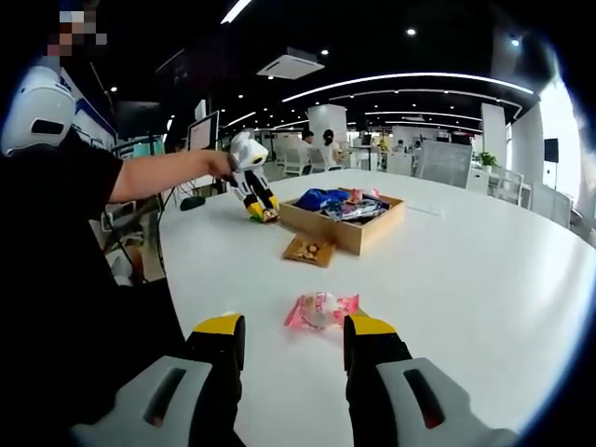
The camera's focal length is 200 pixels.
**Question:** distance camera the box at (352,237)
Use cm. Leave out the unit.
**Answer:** 28.7

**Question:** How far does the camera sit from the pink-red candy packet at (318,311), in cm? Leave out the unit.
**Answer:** 16.7

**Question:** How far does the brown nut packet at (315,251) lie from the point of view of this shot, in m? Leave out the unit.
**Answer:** 0.292

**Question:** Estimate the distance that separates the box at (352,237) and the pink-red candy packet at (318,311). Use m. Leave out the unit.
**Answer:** 0.150

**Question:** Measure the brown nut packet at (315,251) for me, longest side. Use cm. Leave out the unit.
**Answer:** 7.0

